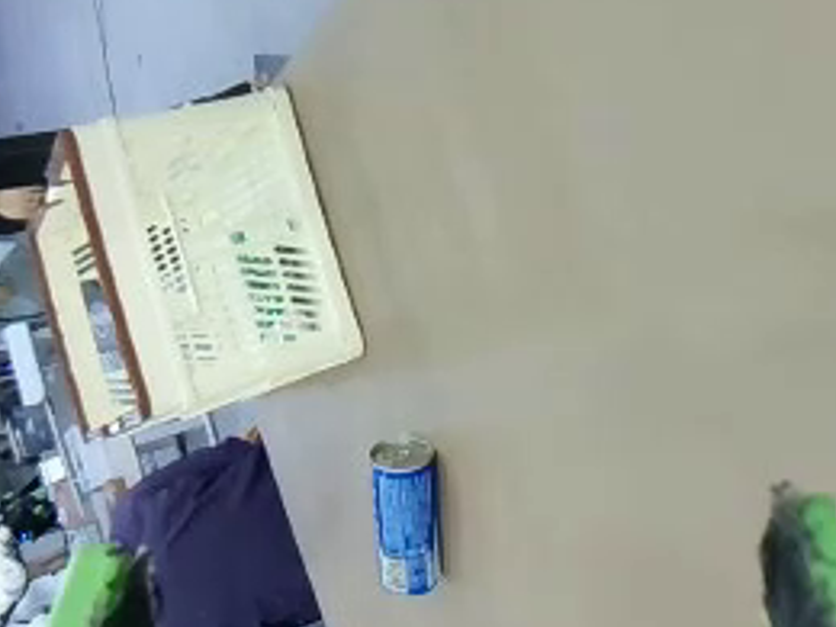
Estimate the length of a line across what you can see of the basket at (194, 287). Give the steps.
Physical size ≈ 25.7 cm
Opposite edges: (143, 118), (230, 404)
Size in pixels = √((230 − 143)² + (404 − 118)²) = 299 px
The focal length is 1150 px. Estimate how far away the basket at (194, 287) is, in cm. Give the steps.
Depth = focal length × physical size / size in pixels = 1150 × 25.7 / 299 = 98.8 cm
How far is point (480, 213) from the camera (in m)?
0.784
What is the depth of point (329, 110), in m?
0.961
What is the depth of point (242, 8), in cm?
377.0
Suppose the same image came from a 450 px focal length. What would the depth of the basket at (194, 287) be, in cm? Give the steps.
Depth = focal length × physical size / size in pixels = 450 × 25.7 / 299 = 38.7 cm
